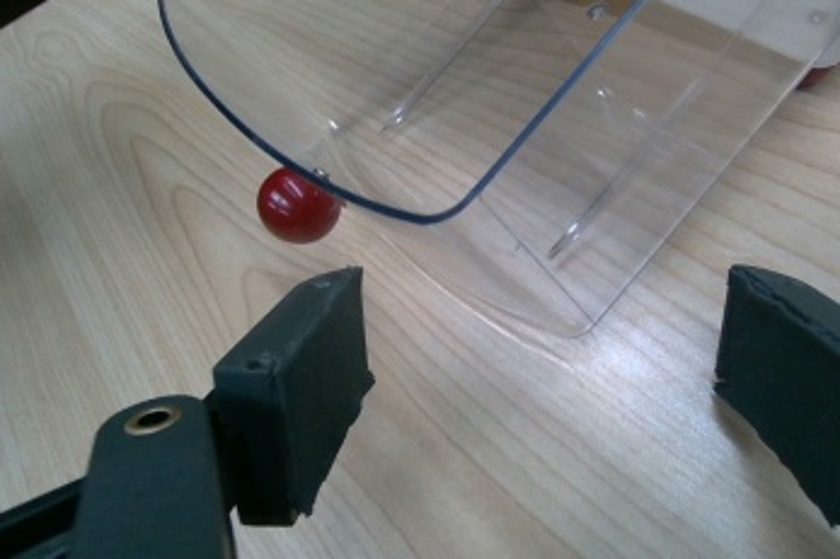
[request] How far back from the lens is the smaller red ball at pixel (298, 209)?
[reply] 0.11 m.
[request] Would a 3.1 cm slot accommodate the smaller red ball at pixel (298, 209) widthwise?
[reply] Yes.
